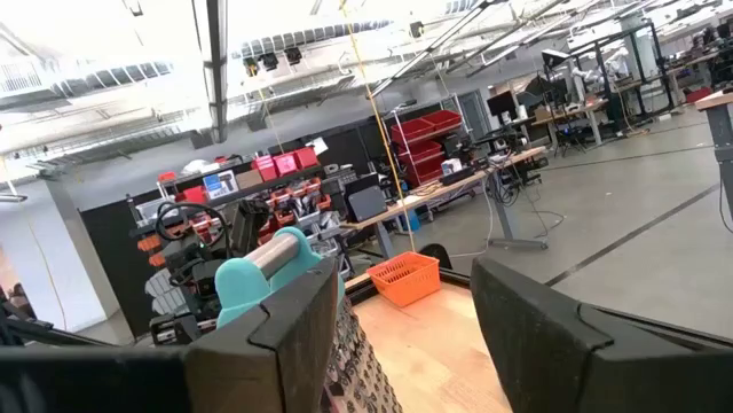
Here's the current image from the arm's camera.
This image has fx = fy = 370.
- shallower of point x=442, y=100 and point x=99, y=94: point x=99, y=94
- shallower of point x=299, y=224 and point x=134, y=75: point x=299, y=224
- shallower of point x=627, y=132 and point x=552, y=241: point x=552, y=241
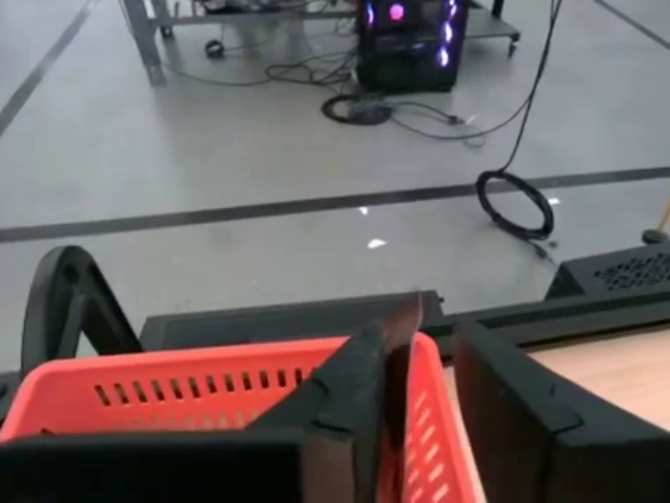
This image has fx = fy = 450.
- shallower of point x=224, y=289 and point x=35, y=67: point x=224, y=289
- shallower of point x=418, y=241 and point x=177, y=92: point x=418, y=241
